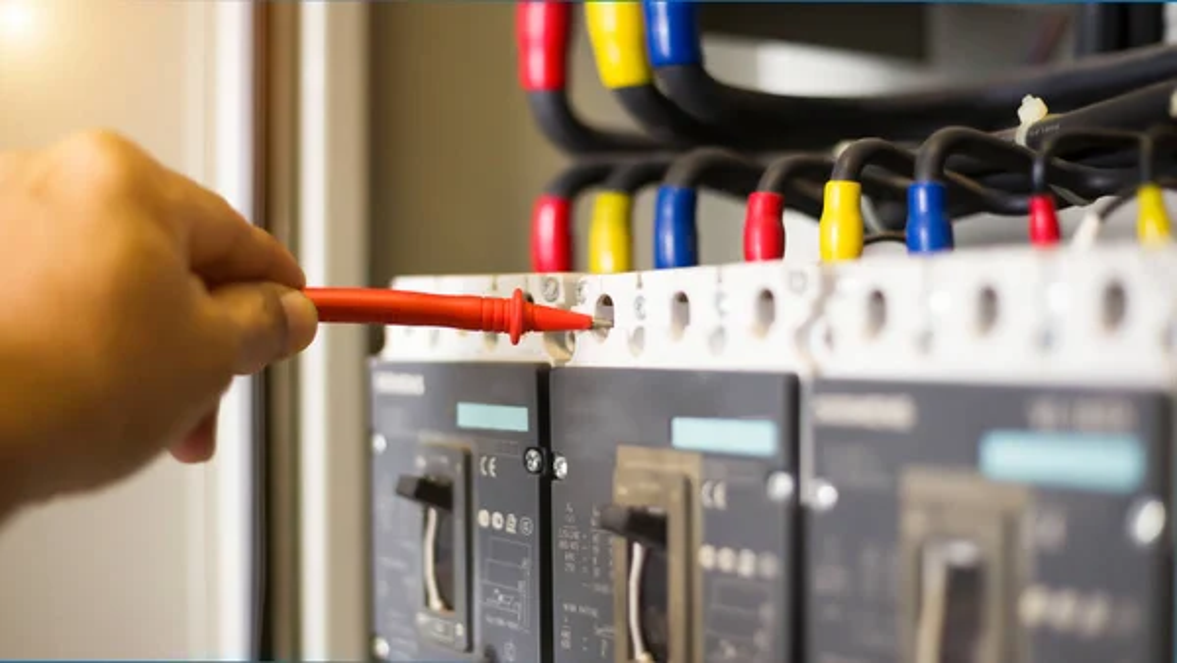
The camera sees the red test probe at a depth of 25.8 inches.
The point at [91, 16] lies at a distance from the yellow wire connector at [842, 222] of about 13.4 inches.
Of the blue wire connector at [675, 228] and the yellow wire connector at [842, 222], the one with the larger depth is the blue wire connector.
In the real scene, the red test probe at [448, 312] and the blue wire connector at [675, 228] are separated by 5.5 inches, point to point.
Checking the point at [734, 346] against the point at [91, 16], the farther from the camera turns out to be the point at [91, 16].
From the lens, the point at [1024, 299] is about 21.4 inches away.
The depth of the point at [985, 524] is 21.3 inches.
